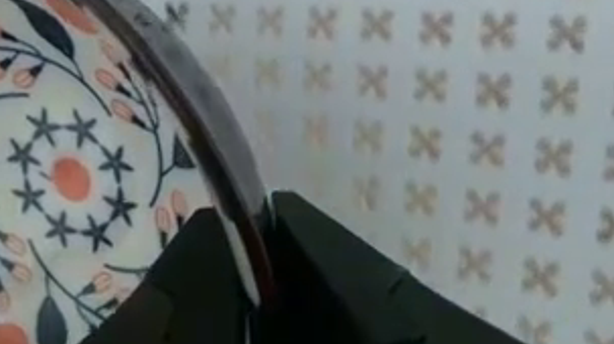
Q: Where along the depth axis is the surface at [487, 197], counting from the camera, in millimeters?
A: roughly 130 millimetres
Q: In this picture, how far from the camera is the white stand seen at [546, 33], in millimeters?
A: roughly 123 millimetres
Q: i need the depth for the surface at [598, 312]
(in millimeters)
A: roughly 128 millimetres
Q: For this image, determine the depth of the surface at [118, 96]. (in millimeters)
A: roughly 131 millimetres
